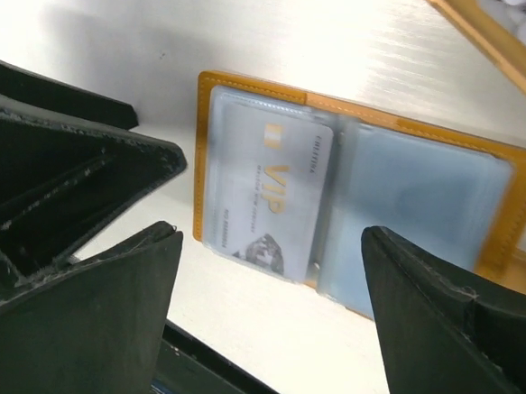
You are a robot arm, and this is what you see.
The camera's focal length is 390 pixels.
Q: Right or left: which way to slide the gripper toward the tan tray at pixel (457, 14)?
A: right
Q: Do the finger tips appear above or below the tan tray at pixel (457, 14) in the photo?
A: below
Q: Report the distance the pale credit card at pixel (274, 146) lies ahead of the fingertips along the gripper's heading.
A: around 48mm
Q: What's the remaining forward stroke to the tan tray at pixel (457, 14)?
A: around 20mm
